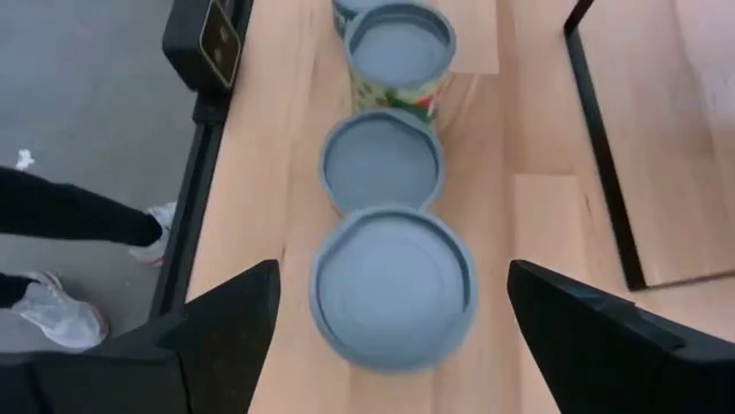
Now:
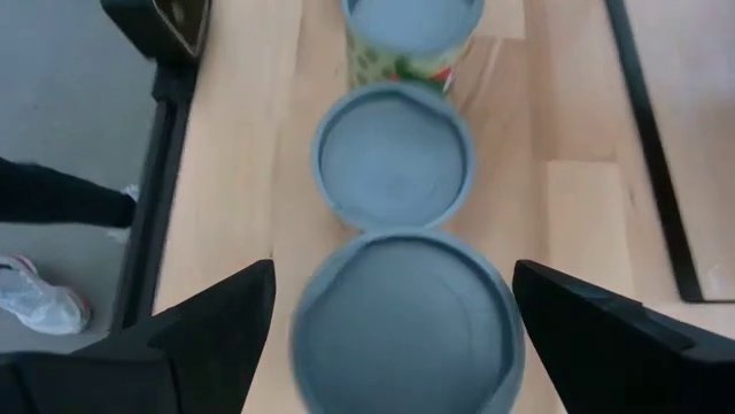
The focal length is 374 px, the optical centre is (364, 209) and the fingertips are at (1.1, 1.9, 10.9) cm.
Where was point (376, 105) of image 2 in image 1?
[369, 125]
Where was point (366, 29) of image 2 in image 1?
[363, 67]
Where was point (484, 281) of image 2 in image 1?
[454, 251]
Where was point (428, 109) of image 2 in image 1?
[410, 128]
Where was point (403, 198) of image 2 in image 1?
[392, 198]
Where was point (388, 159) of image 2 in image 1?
[379, 166]
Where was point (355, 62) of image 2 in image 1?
[355, 93]
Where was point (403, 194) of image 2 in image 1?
[390, 193]
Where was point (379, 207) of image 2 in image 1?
[371, 202]
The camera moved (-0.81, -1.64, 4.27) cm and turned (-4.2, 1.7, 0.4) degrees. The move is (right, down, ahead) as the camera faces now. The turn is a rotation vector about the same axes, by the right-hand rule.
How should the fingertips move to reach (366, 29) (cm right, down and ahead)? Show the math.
In image 1: (363, 67)
Lens distortion: small, but the shift is too small to rely on once the turn is undone
Depth by eye ~ 16.5 cm
Right of the camera = (x - centre x) * depth / focal length = (366 - 364) * 16.5 / 374 = 0.1 cm
Down from the camera = (y - centre y) * depth / focal length = (29 - 209) * 16.5 / 374 = -7.9 cm
Offset = (right, down, depth) - fingertips = (0.1, -7.9, 16.5) - (1.1, 1.9, 10.9) = (-1.0, -9.8, 5.6) cm
Would closing now pinch that exact spot? no
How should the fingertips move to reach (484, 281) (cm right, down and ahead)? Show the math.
In image 1: (454, 251)
Lens distortion: small
Without the rotation = (454, 251) rotated by (4.2, -1.7, -0.4) degrees = (442, 223)
Disparity in y = 223 - 281 = -58 px
Pixels from centre = 223 - 209 = 14 px
Depth = (focal length * move down - pixels from centre * move ahead) / disparity = (374 * (-1.64) - 14 * 4.27) / (-58) = (-613.36 - 59.78) / (-58) = -673.14 / (-58) = 11.6 cm
Right of the camera = (x - centre x) * depth / focal length = (484 - 364) * 11.6 / 374 = 3.7 cm
Down from the camera = (y - centre y) * depth / focal length = (281 - 209) * 11.6 / 374 = 2.2 cm
Offset = (right, down, depth) - fingertips = (3.7, 2.2, 11.6) - (1.1, 1.9, 10.9) = (2.6, 0.3, 0.7) cm
Would closing now pinch that exact spot? maybe
